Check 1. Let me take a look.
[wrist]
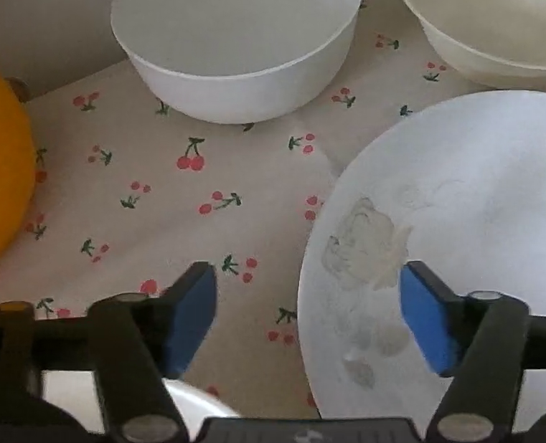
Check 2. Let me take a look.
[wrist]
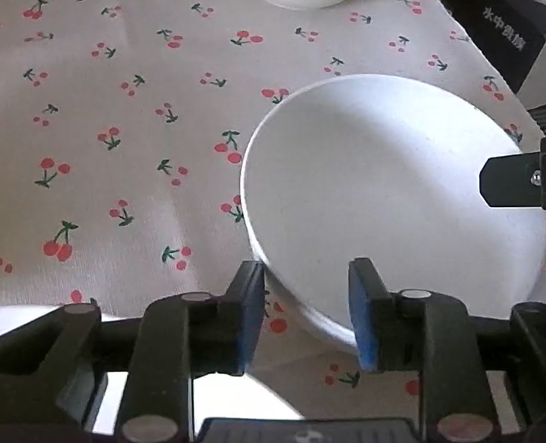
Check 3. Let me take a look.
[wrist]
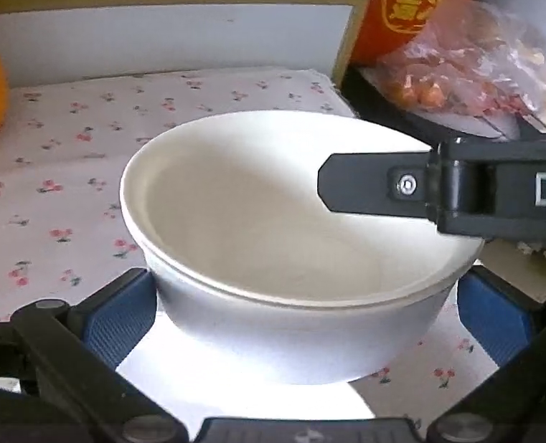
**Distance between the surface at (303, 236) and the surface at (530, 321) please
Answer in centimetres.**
9.6 cm

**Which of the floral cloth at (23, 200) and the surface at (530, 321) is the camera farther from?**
The floral cloth at (23, 200)

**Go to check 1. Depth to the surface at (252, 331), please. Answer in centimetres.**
19.8 cm

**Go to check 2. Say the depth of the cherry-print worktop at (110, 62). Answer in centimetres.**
26.8 cm

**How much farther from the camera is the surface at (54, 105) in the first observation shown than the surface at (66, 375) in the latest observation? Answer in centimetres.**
18.9 cm

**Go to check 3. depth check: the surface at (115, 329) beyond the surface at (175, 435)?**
Yes

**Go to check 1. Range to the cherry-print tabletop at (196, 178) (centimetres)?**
23.4 cm

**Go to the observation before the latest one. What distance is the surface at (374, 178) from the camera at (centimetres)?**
20.9 cm

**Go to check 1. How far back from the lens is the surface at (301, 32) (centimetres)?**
25.2 cm

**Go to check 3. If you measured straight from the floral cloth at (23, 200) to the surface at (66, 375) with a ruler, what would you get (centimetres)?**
31.7 cm

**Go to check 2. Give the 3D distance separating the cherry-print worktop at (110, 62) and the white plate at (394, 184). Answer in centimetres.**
16.3 cm

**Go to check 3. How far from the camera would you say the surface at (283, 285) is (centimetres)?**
17.2 cm

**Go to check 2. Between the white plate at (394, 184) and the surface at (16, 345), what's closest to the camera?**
The surface at (16, 345)

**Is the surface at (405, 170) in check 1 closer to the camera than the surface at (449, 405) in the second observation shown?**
No

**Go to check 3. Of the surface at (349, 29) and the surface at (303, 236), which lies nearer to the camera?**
The surface at (303, 236)

